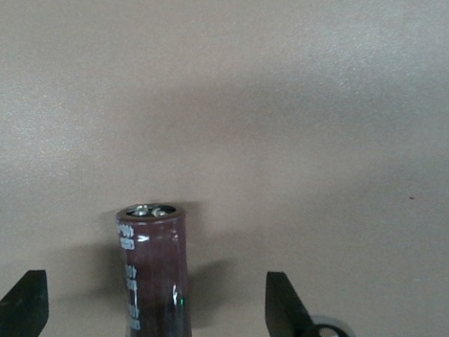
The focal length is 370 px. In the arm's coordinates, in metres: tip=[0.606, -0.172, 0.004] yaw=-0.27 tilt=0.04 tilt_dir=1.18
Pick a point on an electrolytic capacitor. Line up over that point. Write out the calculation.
Electrolytic capacitor: pixel (154, 287)
Going straight down, the gripper lands at: (156, 291)
Gap right in the image ≈ 0.000 m
Gap up in the image ≈ 0.009 m
Image right, in the arm's axes = (cos(yaw), sin(yaw)) = (cos(-0.27), sin(-0.27)) = (0.964, -0.267)
Image up, in the arm's axes = (-sin(yaw), cos(yaw)) = (0.267, 0.964)
Move = gap right · image right + gap up · image up = 0.000 · (0.964, -0.267) + 0.009 · (0.267, 0.964) = (0.002, 0.009) m
New position = tip + move = (0.606, -0.172) + (0.002, 0.009) = (0.608, -0.163) m
Length of the move = √(0.002² + 0.009²) = 0.009 m
Lined up already (within 0.02 m)? 0.009 < 0.02, so yes
